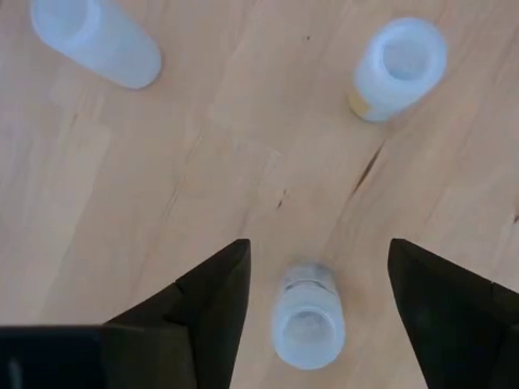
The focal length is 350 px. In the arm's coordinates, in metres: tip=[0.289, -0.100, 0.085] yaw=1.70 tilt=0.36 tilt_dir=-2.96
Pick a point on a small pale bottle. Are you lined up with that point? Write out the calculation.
Small pale bottle: at (402, 65)
Where the gripper would land: (307, 233)
Offset right in the picture ≈ 0.037 m
Offset up in the picture ≈ 0.072 m
Picture right, in the arm's axes = (cos(yaw), sin(yaw)) = (cos(1.70), sin(1.70)) = (-0.129, 0.992)
Picture up, in the arm's axes = (-sin(yaw), cos(yaw)) = (-0.992, -0.129)
Move = offset right × picture right + offset up × picture up = 0.037 × (-0.129, 0.992) + 0.072 × (-0.992, -0.129) = (-0.076, 0.027) m
Target = tip + move = (0.289, -0.100) + (-0.076, 0.027) = (0.213, -0.073) m
Length of the move = √((-0.076)² + 0.027²) = 0.081 m
Lined up (within 0.02 m)? 0.081 ≥ 0.02, so no
